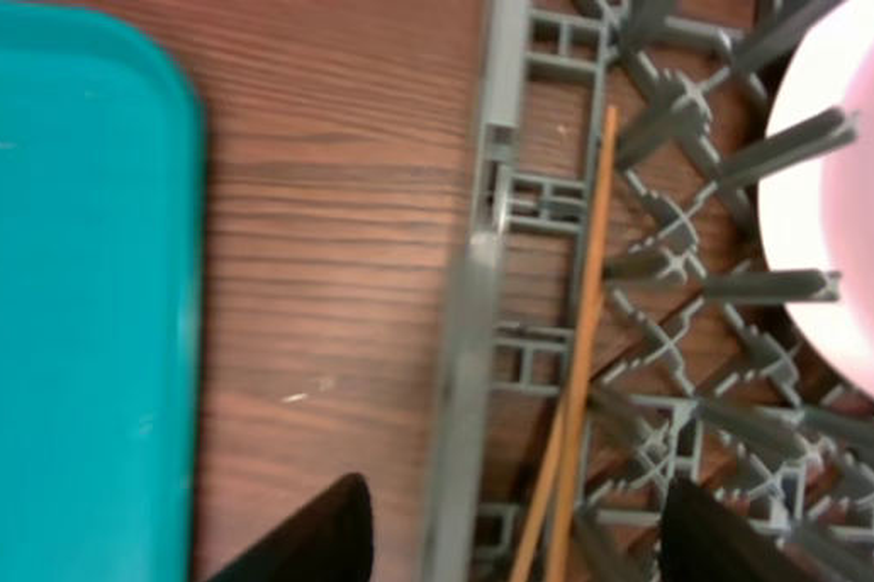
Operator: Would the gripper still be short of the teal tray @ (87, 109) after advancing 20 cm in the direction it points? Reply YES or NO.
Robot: NO.
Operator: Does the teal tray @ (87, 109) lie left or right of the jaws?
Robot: Left.
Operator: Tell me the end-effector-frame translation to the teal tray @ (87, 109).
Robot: Left 18.0 cm, then up 5.0 cm, then forward 16.9 cm.
